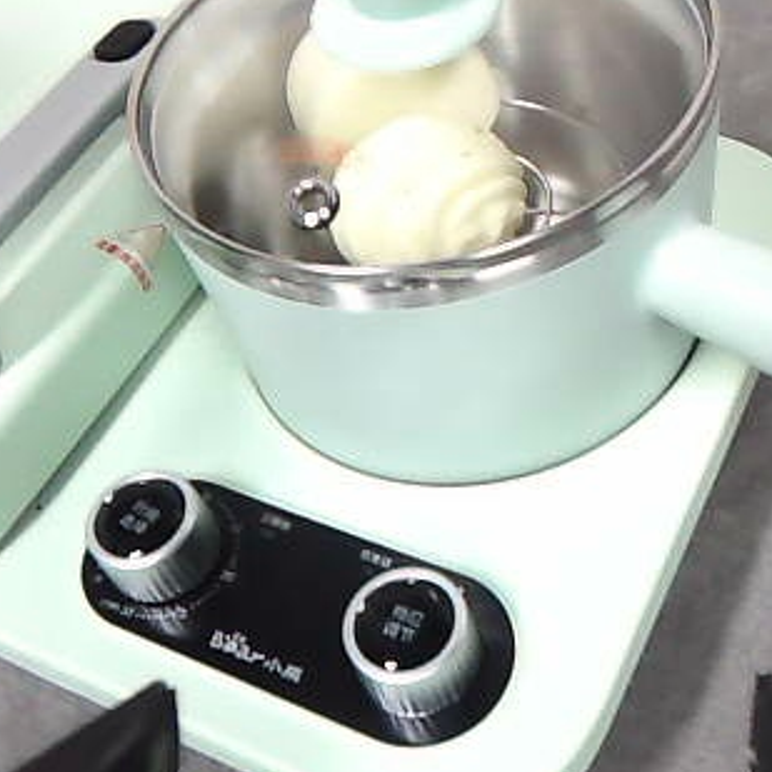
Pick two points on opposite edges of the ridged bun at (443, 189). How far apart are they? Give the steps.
Real size ≈ 5.4 cm
Edges: (338, 189), (525, 189)
Size in pixels = 525 - 338 = 187 px
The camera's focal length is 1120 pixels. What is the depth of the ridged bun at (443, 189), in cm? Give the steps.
Distance from the camera = focal length · real size / size in pixels = 1120 · 5.4 / 187 = 32.3 cm
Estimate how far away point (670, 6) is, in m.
0.308
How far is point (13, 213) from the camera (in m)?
0.325
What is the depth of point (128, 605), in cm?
32.2
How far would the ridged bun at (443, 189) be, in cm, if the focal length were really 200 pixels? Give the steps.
Distance from the camera = focal length · real size / size in pixels = 200 · 5.4 / 187 = 5.8 cm
